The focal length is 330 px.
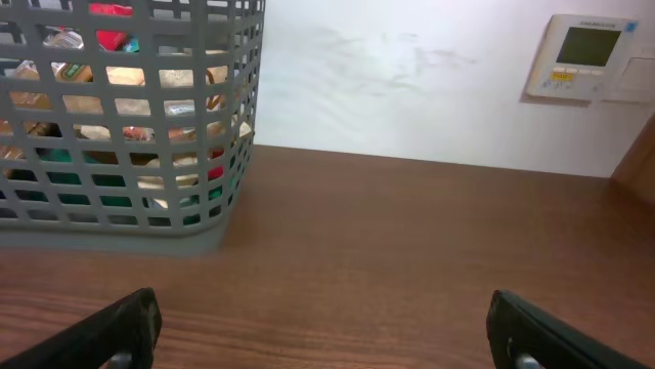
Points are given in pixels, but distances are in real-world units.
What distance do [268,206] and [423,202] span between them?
226mm

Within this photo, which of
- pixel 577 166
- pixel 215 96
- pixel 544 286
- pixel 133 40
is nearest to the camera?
pixel 133 40

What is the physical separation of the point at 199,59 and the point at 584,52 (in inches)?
22.86

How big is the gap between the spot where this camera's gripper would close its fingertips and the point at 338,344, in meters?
0.208

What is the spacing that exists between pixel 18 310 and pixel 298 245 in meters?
0.254

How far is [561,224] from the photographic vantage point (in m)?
0.471

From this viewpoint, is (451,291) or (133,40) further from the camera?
(451,291)

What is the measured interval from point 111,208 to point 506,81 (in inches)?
23.27

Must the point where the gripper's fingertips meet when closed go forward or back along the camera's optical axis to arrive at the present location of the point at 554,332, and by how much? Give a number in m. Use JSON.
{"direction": "back", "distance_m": 0.026}

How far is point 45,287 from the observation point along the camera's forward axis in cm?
30.0

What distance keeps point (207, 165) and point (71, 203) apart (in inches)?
5.07

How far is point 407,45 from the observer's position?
53.3 centimetres

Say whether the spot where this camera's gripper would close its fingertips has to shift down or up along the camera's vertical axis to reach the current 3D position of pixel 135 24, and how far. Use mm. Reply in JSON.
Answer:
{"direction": "up", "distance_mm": 138}

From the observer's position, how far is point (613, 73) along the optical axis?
0.529m

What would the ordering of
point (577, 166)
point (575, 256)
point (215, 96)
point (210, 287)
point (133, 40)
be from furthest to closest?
point (577, 166)
point (575, 256)
point (210, 287)
point (215, 96)
point (133, 40)

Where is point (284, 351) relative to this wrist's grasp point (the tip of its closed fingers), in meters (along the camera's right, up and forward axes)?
(-0.033, -0.101, 0.173)

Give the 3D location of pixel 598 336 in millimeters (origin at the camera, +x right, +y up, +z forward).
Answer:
(254, -142, 305)

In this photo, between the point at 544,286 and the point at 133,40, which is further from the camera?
the point at 544,286

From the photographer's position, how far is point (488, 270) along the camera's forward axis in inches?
14.72

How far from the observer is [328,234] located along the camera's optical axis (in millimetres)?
408

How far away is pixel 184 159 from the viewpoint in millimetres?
285

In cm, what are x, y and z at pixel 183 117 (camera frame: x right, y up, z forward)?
(-11.0, 5.1, 25.8)

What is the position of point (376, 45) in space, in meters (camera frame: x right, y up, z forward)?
(0.083, 0.222, 0.535)

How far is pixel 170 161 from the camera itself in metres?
0.275

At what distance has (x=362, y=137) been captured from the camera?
2.019 feet

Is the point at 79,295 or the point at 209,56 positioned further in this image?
the point at 79,295

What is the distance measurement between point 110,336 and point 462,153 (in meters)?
0.635
